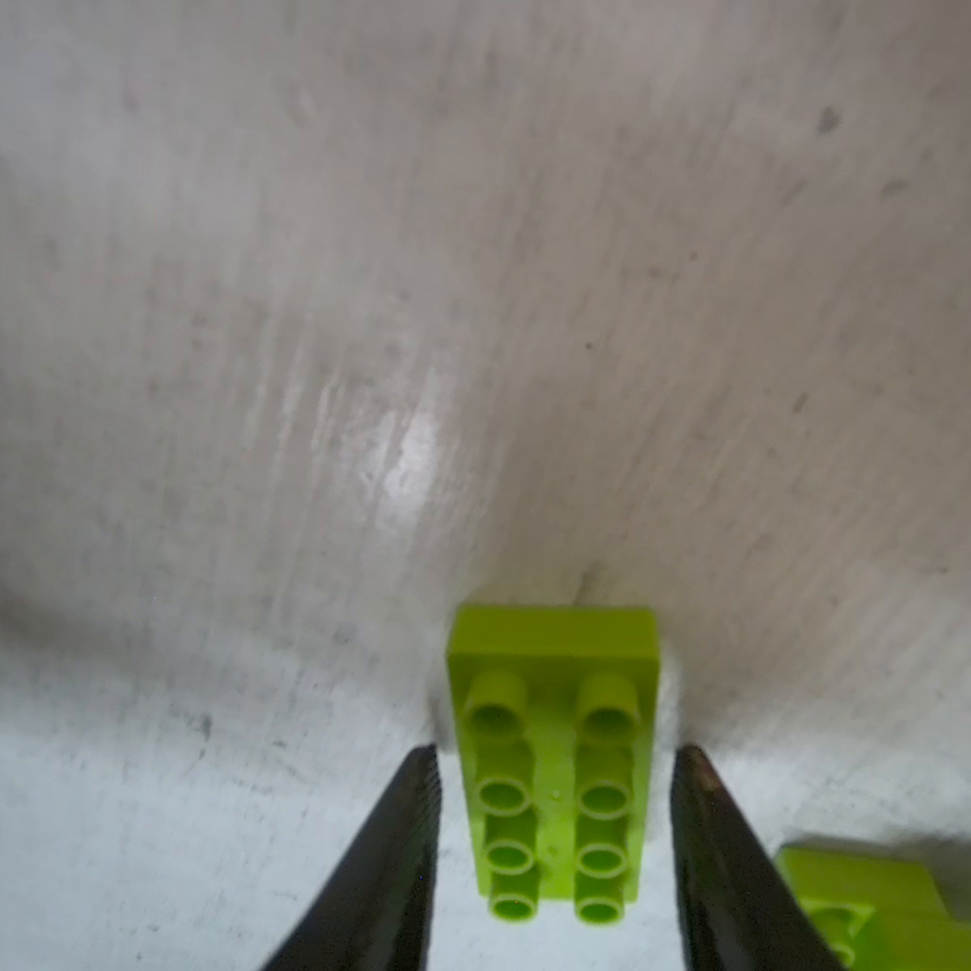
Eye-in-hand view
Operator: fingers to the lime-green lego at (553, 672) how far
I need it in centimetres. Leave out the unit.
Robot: 2.7
